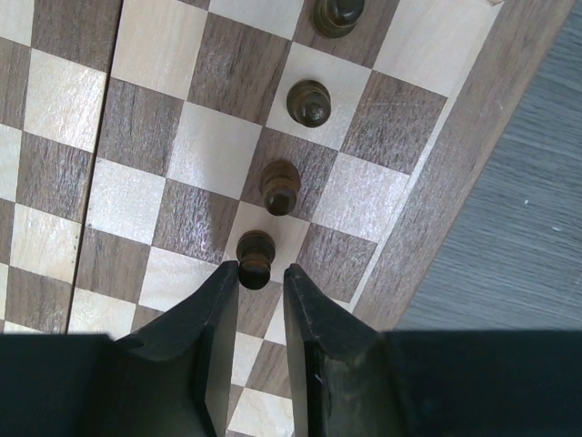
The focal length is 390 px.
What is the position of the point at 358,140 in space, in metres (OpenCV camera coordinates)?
(0.025, -0.029, 0.149)

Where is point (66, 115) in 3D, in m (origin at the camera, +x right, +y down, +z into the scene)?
(-0.083, -0.038, 0.141)

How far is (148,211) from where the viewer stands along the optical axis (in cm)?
15.6

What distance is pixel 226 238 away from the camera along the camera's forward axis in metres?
0.16

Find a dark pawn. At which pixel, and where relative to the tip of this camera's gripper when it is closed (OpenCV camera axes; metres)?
(255, 259), offset (0.000, -0.005, -0.006)

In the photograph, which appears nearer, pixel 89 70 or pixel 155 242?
pixel 89 70

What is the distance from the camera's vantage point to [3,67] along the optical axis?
5.30 inches

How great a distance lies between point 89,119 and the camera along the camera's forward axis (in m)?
0.14

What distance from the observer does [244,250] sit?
155 millimetres

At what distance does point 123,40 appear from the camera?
0.13m

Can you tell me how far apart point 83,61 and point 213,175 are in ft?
0.20

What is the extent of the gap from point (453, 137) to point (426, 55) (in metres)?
0.03

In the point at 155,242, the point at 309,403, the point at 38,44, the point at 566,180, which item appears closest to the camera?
the point at 309,403

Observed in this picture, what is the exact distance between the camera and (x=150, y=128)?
0.14 meters

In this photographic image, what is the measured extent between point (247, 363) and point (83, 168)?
0.11 meters

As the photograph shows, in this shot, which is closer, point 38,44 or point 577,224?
point 38,44

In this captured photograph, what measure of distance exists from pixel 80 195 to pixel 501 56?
0.16 meters

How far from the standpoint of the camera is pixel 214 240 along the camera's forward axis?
0.16 metres
